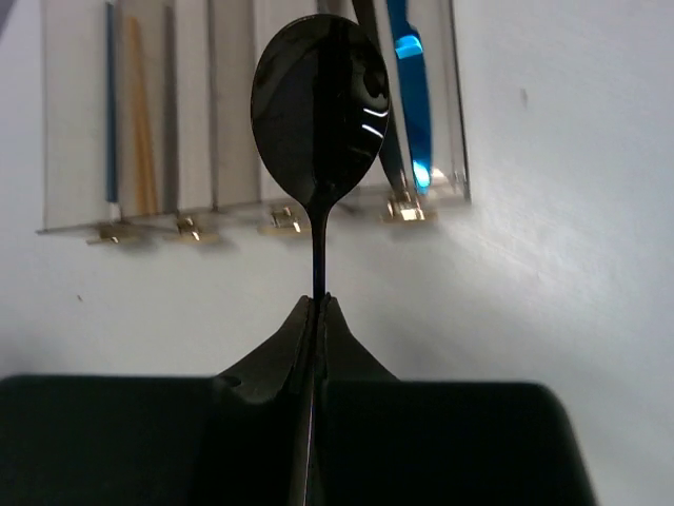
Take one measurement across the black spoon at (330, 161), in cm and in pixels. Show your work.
Actual size ≈ 3.4 cm
Opposite edges: (262, 161), (374, 161)
Size in the image = 374 − 262 = 112 px
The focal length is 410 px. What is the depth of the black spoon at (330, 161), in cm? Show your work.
Distance from the camera = focal length × actual size / size in the image = 410 × 3.4 / 112 = 12.4 cm
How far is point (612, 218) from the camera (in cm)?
24.7
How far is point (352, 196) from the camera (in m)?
0.30
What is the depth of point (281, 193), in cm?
31.7
